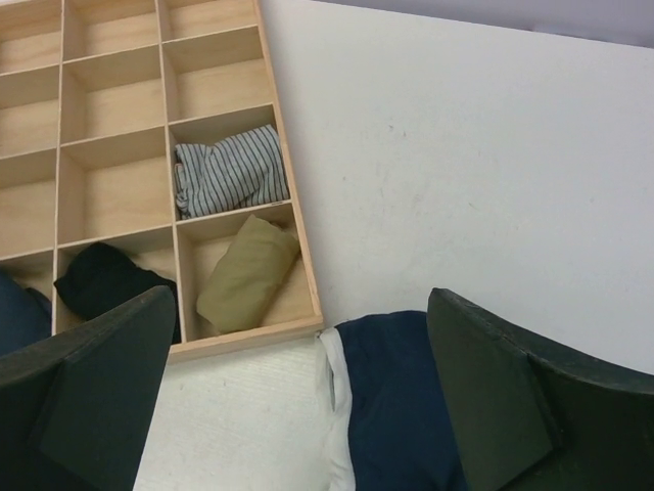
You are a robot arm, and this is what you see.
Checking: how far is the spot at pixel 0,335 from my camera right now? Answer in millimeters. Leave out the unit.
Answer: 358
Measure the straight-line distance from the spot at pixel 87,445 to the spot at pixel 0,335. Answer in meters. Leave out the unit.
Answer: 0.354
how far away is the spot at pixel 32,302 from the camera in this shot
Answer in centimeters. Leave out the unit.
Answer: 38.2
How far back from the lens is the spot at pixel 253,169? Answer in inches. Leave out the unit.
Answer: 16.2
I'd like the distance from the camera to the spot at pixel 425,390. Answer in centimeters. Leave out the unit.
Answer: 36.8
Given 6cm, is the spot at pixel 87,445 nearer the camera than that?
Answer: No
